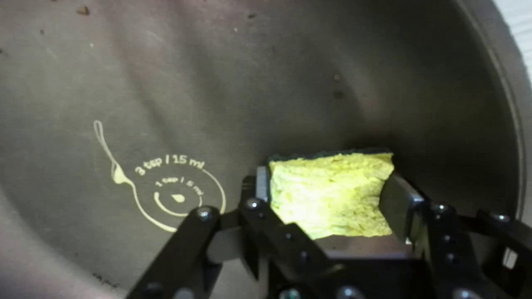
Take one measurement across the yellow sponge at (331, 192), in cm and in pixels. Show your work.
Real size ≈ 4.2 cm
Edges: (330, 155), (334, 235)
Size in the image = sqrt((334 - 330)^2 + (235 - 155)^2) = 80 px
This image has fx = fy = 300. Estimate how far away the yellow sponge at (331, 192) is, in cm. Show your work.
Depth = focal length * real size / size in the image = 300 * 4.2 / 80 = 15.8 cm
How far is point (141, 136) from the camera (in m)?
0.168
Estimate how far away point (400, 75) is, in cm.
14.3
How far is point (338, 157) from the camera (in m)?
0.156
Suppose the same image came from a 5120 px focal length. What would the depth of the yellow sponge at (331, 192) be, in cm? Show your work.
Depth = focal length * real size / size in the image = 5120 * 4.2 / 80 = 268.8 cm
